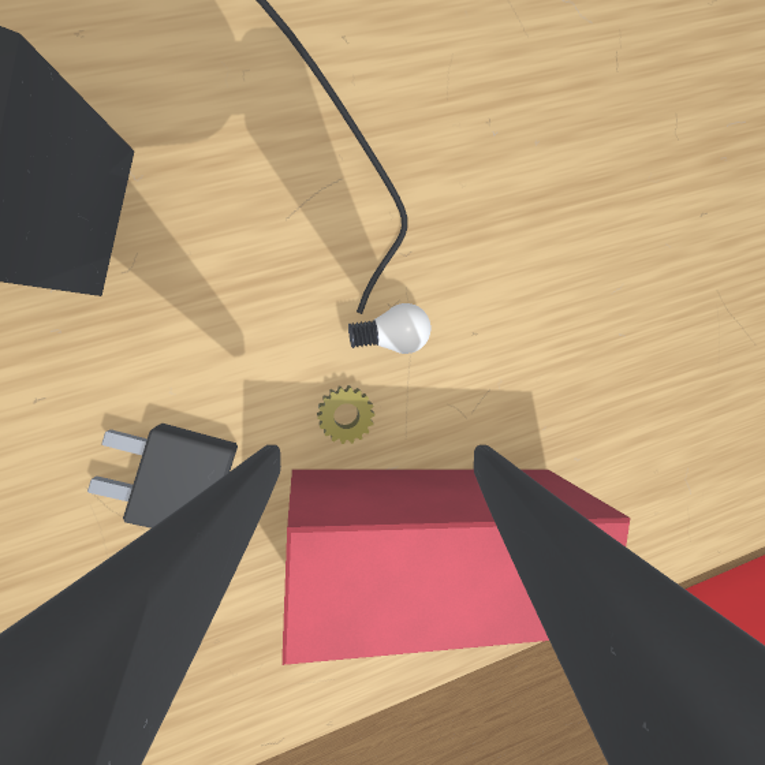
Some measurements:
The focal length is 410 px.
[INFO] the bulb distance from fingertips (cm): 6.1
[INFO] gripper tip distance to the block at pixel 407,563 (cm): 4.1
[INFO] the gear L-R distance from jaws (cm; positive means right): -1.1
